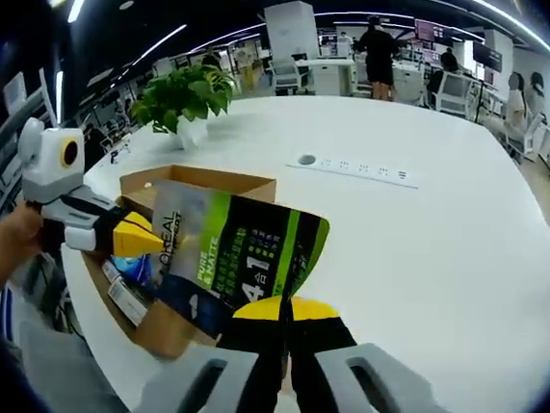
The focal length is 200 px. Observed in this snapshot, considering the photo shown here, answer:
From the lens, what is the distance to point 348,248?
266 mm

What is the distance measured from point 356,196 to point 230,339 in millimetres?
321

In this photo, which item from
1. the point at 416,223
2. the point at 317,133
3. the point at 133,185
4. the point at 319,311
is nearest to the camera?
the point at 319,311

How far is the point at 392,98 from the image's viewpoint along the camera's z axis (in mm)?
2118

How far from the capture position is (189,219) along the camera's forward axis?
6.05 inches

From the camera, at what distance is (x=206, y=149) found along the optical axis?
609 mm

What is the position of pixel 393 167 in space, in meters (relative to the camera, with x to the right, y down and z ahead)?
(0.251, -0.085, 0.374)

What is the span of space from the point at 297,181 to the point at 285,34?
5626 millimetres

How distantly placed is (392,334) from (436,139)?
21.99 inches

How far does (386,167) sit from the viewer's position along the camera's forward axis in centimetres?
38.0

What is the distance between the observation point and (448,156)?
36.9 centimetres

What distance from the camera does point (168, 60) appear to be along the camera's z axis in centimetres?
432.5

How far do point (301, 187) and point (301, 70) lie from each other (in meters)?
3.174

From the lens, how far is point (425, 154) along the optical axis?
15.32 inches

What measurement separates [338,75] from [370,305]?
308.2 cm

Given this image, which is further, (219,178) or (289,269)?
(219,178)

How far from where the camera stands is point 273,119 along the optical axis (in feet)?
2.250

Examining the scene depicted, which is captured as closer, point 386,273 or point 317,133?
point 386,273

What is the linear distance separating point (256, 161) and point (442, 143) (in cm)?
53.0

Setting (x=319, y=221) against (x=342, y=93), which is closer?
(x=319, y=221)

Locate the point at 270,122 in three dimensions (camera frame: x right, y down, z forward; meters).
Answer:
(-0.019, -0.293, 0.669)

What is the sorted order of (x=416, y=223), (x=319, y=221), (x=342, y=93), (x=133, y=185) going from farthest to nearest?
(x=342, y=93) > (x=133, y=185) > (x=416, y=223) > (x=319, y=221)

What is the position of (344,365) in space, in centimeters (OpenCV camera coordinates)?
(2.1, 5.1, 4.7)
